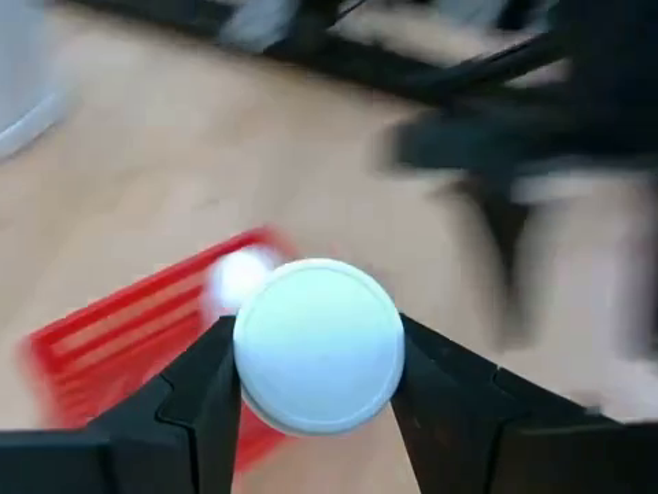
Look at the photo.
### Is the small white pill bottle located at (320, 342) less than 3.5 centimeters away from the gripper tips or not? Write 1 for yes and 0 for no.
1

